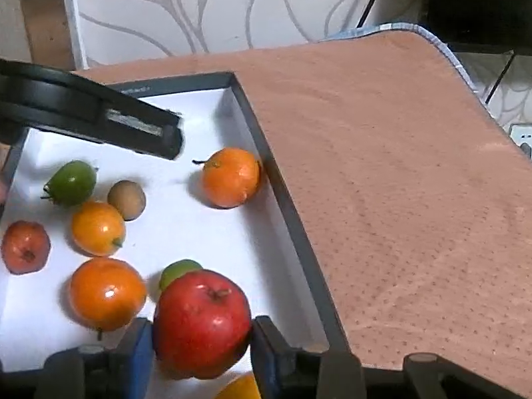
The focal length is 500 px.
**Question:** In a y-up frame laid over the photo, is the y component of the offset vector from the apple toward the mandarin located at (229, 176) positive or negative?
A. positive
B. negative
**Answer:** A.

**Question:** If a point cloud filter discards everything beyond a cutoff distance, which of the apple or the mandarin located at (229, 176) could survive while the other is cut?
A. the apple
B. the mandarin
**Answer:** A.

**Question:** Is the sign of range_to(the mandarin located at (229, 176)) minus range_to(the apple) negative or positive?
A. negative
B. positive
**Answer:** B.

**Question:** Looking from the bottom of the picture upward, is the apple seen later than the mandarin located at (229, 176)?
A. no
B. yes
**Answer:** A.

